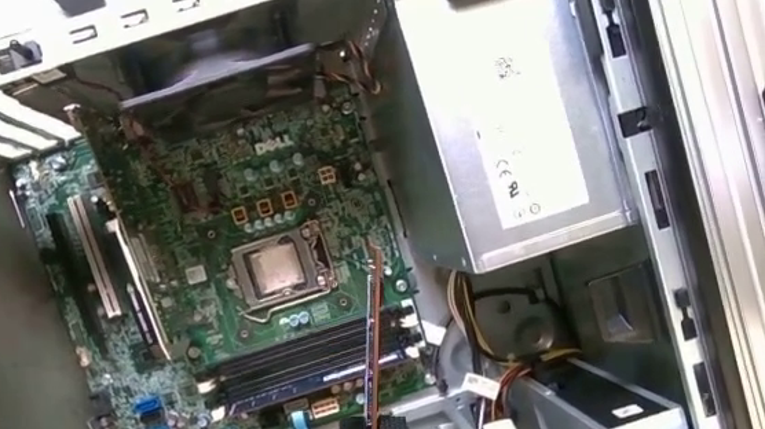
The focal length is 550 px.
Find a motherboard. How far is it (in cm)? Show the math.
Pixel: (205, 259)
Opposite edges: (62, 313), (387, 208)
Apparent span = √((387 - 62)² + (313 - 208)²) = 342 px
Physical span ≈ 24.4 cm
Depth = focal length × physical span / apparent span = 550 × 24.4 / 342 = 39.2 cm
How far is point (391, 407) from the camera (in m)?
0.413
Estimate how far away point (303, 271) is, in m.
0.387
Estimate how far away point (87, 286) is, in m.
0.380
